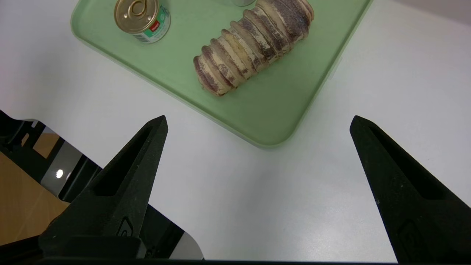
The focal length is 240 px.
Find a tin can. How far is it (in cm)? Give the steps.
Position in the image: (141, 16)
Edges: (115, 21), (170, 21)
Span in pixels = 170 - 115 = 55 px
Real span ≈ 7.1 cm
Depth = focal length * real span / span in pixels = 240 * 7.1 / 55 = 31.0 cm
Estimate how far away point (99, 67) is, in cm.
35.9
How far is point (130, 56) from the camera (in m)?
0.346
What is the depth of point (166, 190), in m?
0.316
